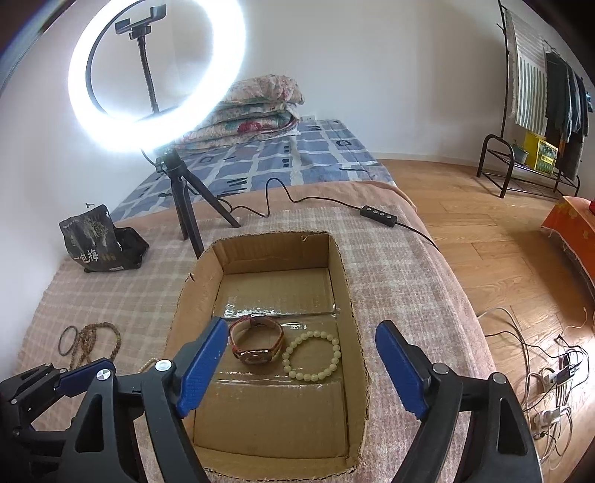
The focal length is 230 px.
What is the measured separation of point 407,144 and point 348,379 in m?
1.71

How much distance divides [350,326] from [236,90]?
41.03 inches

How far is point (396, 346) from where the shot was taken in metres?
0.09

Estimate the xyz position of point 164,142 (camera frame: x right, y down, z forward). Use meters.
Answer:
(-0.184, -0.158, 0.241)

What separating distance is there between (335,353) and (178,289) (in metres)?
0.25

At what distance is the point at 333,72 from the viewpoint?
1.08 m

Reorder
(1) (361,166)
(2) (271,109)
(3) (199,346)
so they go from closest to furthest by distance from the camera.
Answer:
(3) (199,346), (1) (361,166), (2) (271,109)

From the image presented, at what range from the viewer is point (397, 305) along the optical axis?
260mm

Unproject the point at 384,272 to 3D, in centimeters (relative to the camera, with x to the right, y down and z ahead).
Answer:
(11.8, 2.0, 30.2)

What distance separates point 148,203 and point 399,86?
1.59 m

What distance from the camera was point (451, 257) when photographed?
0.74 metres

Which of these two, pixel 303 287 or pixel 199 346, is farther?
pixel 303 287

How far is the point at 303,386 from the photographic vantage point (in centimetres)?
20.1

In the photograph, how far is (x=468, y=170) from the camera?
134.9 cm

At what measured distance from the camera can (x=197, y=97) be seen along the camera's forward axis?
0.673 ft

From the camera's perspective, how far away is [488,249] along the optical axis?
29.45 inches

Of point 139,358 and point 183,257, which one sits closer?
point 139,358

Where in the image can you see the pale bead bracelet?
(312, 356)
